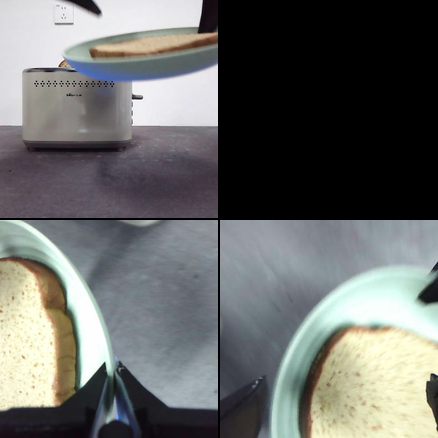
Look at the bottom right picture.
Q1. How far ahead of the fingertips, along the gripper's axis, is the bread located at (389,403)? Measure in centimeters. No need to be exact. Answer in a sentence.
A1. Measured along the approach axis, the fingertips are short of the bread located at (389,403) by 8 centimetres.

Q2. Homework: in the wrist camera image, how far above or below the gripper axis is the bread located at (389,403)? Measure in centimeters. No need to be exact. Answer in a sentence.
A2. The TCP, moving up or down in the tool frame to center on the bread located at (389,403), needs to go 6 centimetres down.

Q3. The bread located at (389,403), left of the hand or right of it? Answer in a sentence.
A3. Measured against the claw, the bread located at (389,403) lies right.

